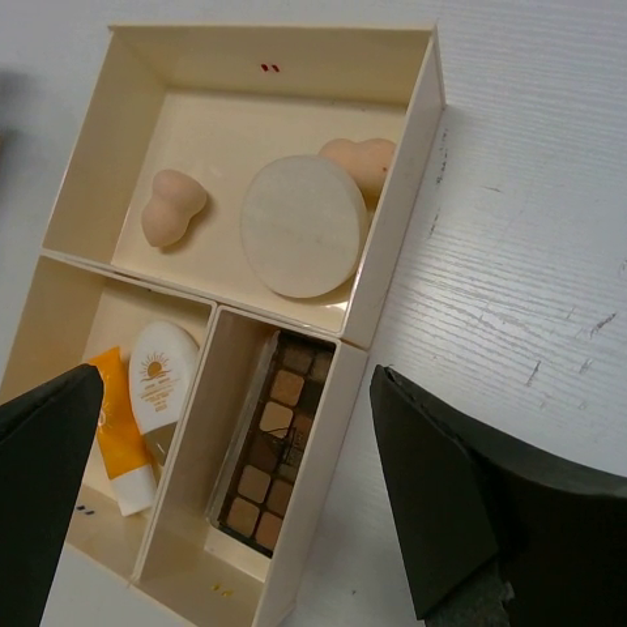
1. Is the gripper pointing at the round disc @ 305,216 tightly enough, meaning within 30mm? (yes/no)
no
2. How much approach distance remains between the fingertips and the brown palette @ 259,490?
0.035m
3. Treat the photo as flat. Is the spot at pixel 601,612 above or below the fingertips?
below
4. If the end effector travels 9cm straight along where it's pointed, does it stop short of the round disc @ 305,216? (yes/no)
yes
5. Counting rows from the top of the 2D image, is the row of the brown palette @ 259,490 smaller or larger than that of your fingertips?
larger
